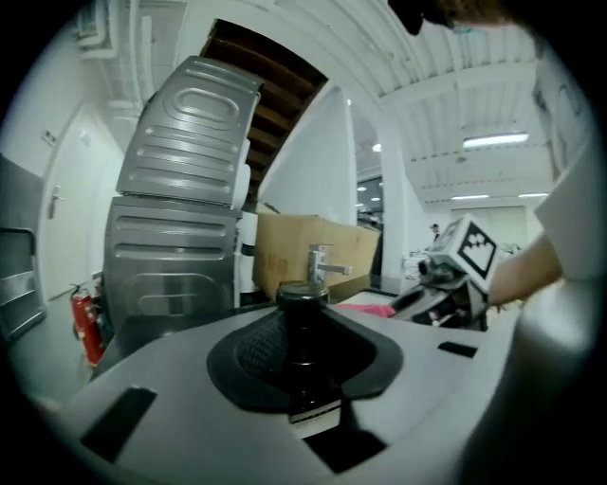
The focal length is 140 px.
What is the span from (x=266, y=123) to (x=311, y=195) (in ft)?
3.429

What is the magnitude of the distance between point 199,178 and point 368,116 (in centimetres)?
207.0

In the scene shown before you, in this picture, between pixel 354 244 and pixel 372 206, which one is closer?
pixel 354 244

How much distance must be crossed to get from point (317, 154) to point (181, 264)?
1461 millimetres

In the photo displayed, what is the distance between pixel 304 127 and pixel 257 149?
0.680 m

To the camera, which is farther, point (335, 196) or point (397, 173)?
point (397, 173)

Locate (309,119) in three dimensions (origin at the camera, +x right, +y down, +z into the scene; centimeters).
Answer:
(10.2, -146.3, 146.4)

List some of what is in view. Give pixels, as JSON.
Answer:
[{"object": "soap dispenser", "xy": [306, 326]}]

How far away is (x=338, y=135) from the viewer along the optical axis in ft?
3.765

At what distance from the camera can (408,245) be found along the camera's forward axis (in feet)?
4.961

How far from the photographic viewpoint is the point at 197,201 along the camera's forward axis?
0.461 meters

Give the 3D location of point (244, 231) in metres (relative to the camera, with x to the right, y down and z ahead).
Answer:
(-0.500, -0.057, 1.201)

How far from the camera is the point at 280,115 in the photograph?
1394mm

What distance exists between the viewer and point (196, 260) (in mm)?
460

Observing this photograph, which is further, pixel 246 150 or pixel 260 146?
pixel 260 146

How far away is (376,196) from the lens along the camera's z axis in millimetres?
3753

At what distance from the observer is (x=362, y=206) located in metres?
4.046

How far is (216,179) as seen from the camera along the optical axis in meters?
0.503
